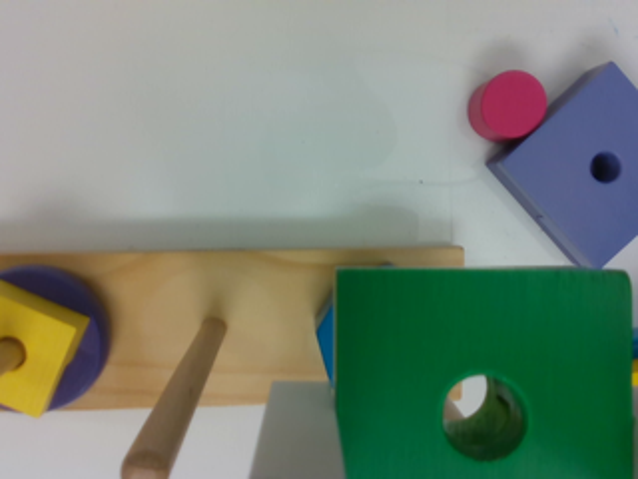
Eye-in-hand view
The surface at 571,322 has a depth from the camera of 109 millimeters.
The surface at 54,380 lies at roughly 294 millimeters from the camera.
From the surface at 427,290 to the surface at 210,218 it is 246 millimeters.
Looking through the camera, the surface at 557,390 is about 109 millimeters away.
